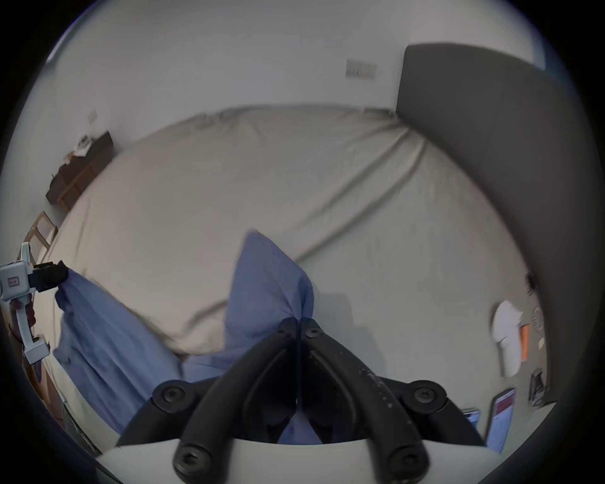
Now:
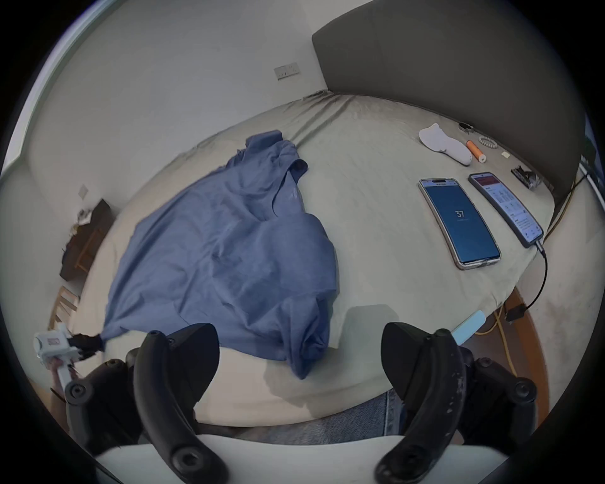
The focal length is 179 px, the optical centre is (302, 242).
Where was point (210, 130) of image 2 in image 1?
[245, 100]
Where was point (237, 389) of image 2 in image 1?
out of view
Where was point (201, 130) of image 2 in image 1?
[234, 96]
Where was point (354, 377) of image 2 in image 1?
out of view
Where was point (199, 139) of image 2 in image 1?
[228, 105]
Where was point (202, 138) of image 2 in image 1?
[232, 105]
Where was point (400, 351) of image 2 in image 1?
on the gripper
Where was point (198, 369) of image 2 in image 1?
on the gripper
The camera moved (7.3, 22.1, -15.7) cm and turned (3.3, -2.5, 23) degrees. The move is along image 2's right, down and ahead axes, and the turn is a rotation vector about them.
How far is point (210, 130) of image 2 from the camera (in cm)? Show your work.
Match in image 1: (245, 100)
Lens distortion: too large to triangulate
Estimated depth ≈ 106.8 cm
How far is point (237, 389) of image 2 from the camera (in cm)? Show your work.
Match in image 1: out of view, so can't triangulate
Estimated depth ≈ 13.9 cm
